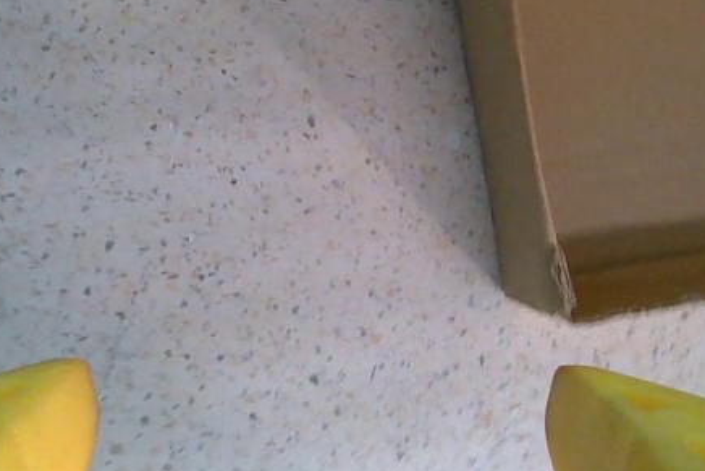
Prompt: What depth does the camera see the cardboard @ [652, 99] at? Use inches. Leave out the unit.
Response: 11.7

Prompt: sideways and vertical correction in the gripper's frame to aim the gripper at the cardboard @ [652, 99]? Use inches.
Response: right: 6.1 and down: 1.3

